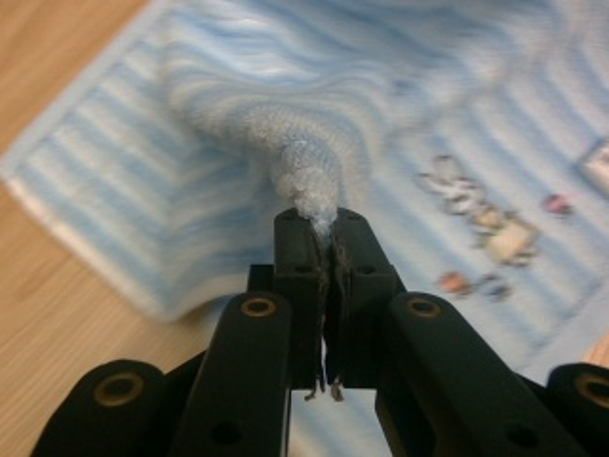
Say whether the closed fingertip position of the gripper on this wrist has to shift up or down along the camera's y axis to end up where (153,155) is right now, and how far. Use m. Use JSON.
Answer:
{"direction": "up", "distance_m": 0.044}

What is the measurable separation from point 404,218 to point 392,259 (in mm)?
21

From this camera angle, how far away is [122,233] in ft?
0.647

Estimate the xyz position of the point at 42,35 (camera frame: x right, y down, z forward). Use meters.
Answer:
(-0.151, -0.112, 0.226)

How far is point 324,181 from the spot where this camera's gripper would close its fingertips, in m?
0.027

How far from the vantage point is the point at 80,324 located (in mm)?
185

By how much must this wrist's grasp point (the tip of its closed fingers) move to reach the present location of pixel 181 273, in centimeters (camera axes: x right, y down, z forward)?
(-6.0, 1.4, 7.6)

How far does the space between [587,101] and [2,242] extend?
0.977 feet

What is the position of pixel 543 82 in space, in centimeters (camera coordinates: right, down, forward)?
(11.9, -7.3, 21.4)

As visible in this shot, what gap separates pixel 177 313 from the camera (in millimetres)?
186

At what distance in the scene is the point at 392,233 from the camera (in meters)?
0.196

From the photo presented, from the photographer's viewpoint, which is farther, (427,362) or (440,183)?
(440,183)

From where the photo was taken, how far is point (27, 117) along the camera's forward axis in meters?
0.213

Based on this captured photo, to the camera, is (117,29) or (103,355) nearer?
(103,355)

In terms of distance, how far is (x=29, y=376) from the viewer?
0.585 feet

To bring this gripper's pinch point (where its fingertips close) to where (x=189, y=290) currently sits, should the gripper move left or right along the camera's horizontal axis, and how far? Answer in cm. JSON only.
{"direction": "left", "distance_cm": 5.6}

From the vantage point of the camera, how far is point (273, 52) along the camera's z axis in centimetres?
21.6

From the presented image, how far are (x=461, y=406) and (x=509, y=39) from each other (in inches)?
8.31

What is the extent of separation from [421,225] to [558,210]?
0.063 metres

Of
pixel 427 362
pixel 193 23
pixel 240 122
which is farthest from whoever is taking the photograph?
pixel 193 23

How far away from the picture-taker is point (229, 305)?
74mm

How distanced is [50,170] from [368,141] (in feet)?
0.533

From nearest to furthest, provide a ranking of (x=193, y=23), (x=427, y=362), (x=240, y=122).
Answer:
(x=427, y=362) < (x=240, y=122) < (x=193, y=23)

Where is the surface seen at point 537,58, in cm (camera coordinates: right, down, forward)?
(11.7, -8.6, 21.4)

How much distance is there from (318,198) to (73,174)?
0.494ft

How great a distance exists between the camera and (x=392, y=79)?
20.9 centimetres
